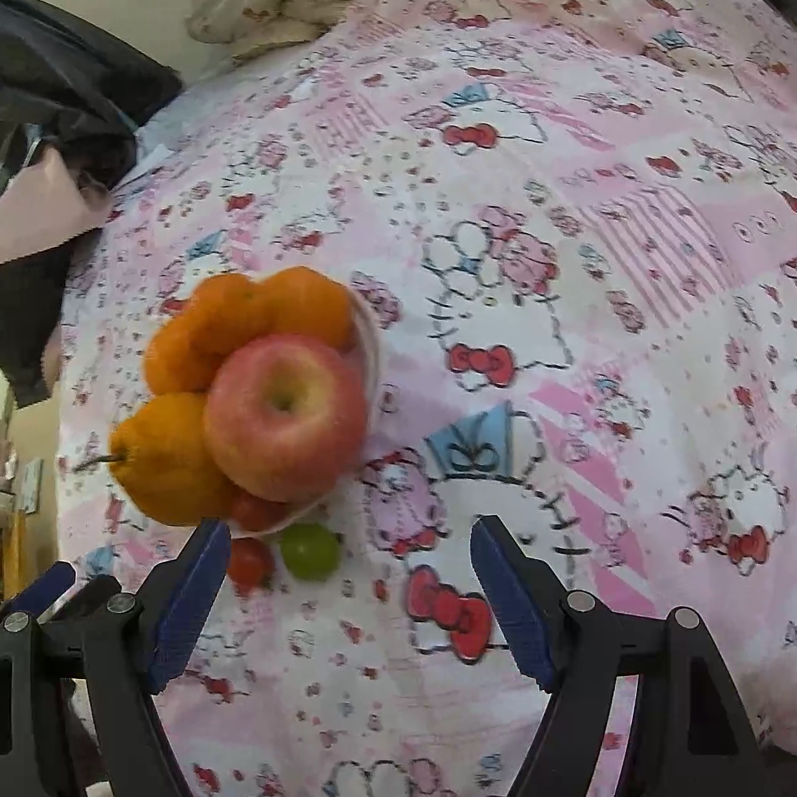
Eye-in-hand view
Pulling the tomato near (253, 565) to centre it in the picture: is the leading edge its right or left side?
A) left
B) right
B

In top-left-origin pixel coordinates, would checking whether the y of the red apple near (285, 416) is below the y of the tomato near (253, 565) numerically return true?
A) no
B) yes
B

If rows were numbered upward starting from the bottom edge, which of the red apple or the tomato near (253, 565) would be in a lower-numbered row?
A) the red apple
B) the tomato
B

